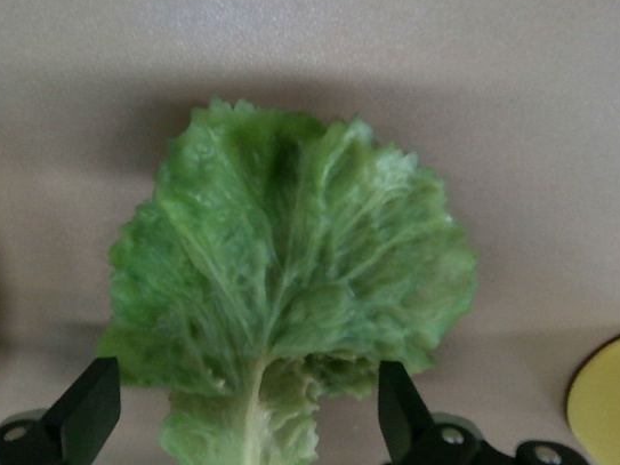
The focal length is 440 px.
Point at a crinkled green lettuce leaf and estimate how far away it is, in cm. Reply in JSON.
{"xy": [286, 279], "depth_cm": 14.3}
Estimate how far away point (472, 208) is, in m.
0.153
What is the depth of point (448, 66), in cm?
13.9
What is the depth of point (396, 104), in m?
0.142
